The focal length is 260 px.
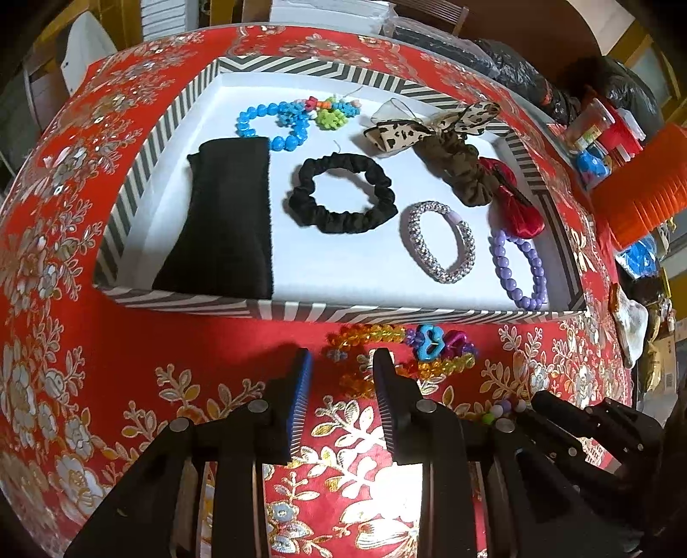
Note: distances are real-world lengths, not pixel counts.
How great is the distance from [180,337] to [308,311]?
7.2cm

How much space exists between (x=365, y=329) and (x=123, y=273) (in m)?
0.133

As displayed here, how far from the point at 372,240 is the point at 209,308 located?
101 mm

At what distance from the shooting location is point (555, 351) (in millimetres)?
175

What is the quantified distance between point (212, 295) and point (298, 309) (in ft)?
0.119

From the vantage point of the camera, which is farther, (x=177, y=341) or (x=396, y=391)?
(x=177, y=341)

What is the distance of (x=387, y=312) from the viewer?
11.0 centimetres

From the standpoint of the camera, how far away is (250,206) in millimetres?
121

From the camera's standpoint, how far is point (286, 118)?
17.0 centimetres

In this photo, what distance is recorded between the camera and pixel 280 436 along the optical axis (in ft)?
0.224

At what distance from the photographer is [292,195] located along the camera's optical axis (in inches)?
5.75

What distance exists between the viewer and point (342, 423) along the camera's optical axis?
12.2 centimetres

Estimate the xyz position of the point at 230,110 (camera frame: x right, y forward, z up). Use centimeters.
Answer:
(-9.7, 17.2, 15.2)

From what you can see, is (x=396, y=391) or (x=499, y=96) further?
(x=499, y=96)

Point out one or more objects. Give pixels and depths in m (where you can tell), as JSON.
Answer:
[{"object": "amber bead bracelet", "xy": [369, 340]}, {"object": "glossy lilac bead bracelet", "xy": [520, 268]}, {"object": "worktop", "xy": [129, 386], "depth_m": 0.099}, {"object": "folded black cloth", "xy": [227, 218], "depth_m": 0.109}, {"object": "glittery silver bangle", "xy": [442, 242]}, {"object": "black fabric scrunchie", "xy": [341, 192], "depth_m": 0.165}]

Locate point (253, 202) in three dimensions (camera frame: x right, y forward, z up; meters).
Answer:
(-0.045, 0.123, 0.043)

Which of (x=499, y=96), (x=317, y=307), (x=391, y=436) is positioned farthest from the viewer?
(x=499, y=96)

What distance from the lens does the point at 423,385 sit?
13.8cm
